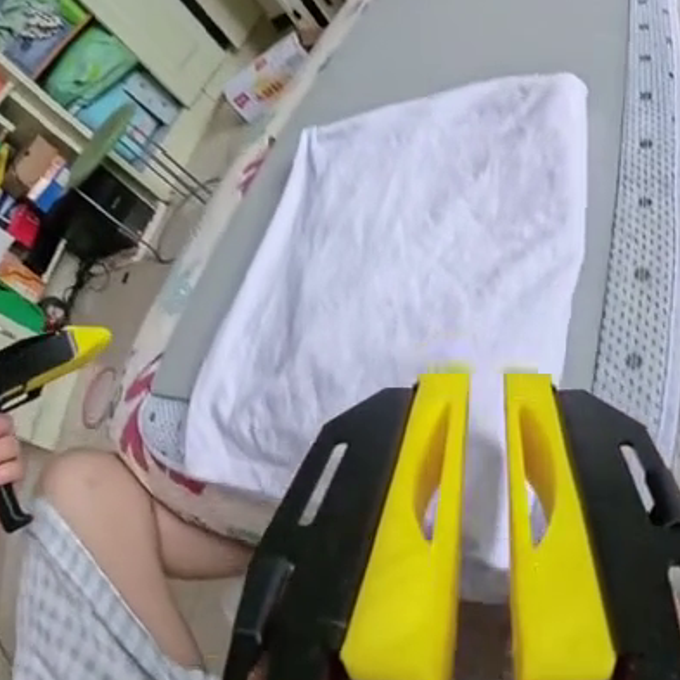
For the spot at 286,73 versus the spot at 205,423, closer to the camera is the spot at 205,423.
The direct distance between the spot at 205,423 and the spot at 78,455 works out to 266 mm.
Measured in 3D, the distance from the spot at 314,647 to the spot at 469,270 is 380 mm.
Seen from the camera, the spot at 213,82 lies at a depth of 2925 mm.
